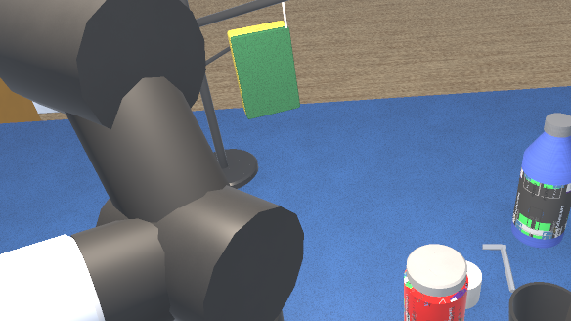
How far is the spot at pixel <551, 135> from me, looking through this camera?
Approximately 0.507m.
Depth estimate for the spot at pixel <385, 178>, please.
Approximately 0.728m.
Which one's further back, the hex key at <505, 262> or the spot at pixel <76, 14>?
The hex key at <505, 262>.
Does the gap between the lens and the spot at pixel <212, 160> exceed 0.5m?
No.
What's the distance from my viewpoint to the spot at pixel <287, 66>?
Approximately 0.633m.
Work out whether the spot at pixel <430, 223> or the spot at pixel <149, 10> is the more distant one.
The spot at pixel <430, 223>.
